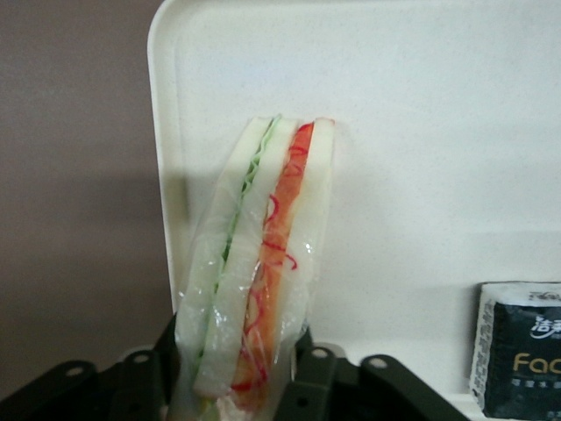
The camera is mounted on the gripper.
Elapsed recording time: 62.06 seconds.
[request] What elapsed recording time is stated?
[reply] 62.06 seconds
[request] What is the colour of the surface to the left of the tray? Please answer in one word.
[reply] Brown
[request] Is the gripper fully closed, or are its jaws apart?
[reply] Jaws apart, around the sandwich
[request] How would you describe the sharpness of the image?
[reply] The image is slightly soft and grainy, although the main objects remain recognisable.
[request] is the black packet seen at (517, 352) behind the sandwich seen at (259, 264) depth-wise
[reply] yes
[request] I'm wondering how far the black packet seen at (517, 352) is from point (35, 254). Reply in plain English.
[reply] A straight line from point (35, 254) to the black packet seen at (517, 352) would be 30.4 centimeters long.
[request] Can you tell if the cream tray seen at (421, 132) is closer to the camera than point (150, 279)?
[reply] yes
